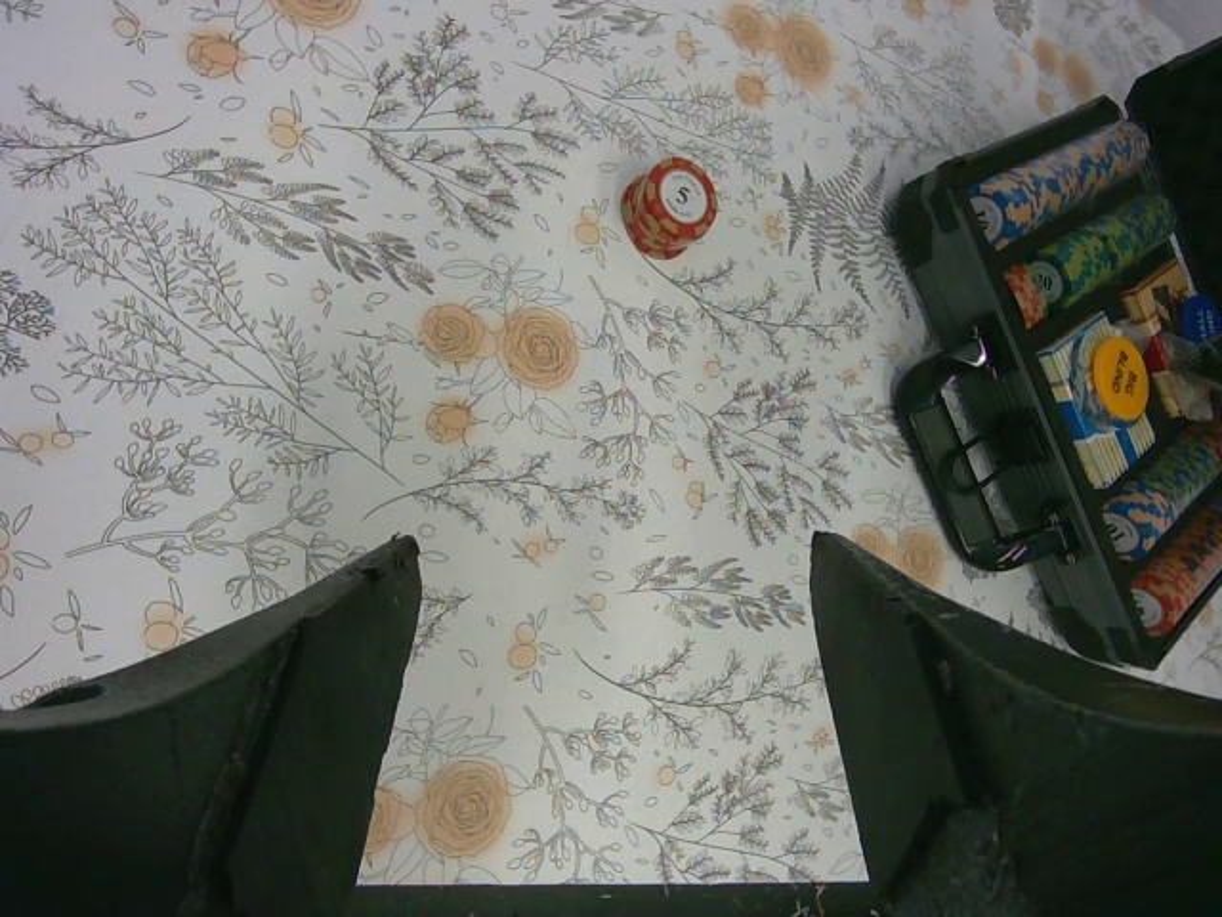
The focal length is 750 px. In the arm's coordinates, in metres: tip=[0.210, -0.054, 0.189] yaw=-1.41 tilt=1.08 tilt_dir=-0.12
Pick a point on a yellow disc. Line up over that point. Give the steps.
Yellow disc: at (1117, 367)
Spot straight below the gripper: (416, 566)
Gap right in the picture ≈ 0.381 m
Gap up in the picture ≈ 0.112 m
Picture right, in the arm's axes = (cos(yaw), sin(yaw)) = (cos(-1.41), sin(-1.41)) = (0.160, -0.987)
Picture up, in the arm's axes = (-sin(yaw), cos(yaw)) = (0.987, 0.160)
Move = gap right * picture right + gap up * picture up = 0.381 * (0.160, -0.987) + 0.112 * (0.987, 0.160) = (0.172, -0.358) m
Target = tip + move = (0.210, -0.054) + (0.172, -0.358) = (0.382, -0.412) m
Length of the move = sqrt(0.172^2 + (-0.358)^2) = 0.397 m
Lined up to begin with (within 0.02 m)? 0.397 >= 0.02, so no
